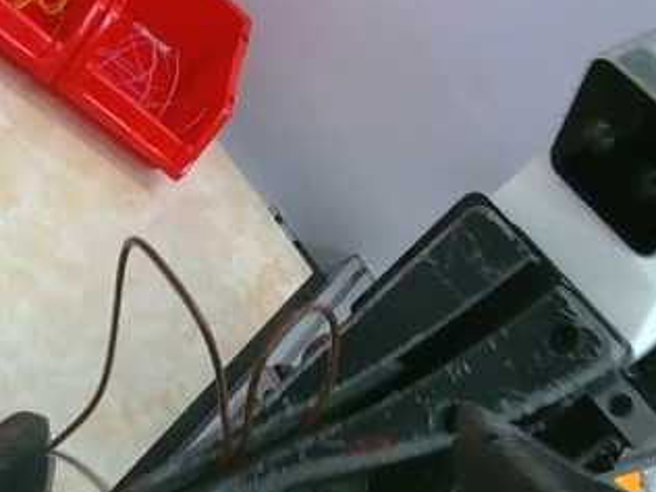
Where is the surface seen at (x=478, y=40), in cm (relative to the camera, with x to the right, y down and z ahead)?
(12.2, -16.8, 70.4)

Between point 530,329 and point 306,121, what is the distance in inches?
23.80

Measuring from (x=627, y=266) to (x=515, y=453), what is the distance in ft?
0.36

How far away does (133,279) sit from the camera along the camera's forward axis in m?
0.59

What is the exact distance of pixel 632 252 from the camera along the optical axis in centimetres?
21.4

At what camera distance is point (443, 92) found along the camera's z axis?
0.73m

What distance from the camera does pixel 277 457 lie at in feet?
0.59

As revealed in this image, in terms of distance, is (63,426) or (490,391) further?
(63,426)

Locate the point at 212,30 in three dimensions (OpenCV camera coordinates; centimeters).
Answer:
(-10.3, -19.0, 73.3)

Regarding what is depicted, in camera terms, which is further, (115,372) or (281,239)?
(281,239)

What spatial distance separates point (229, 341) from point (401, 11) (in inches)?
12.42

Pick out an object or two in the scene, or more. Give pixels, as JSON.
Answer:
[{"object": "brown cables", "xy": [214, 347]}]

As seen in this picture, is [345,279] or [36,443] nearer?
[36,443]

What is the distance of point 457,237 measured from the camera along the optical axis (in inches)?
8.40

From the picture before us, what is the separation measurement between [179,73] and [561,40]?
322 mm

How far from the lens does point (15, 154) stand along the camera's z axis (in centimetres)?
55.9

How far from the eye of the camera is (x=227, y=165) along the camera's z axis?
747mm

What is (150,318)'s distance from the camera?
0.58m
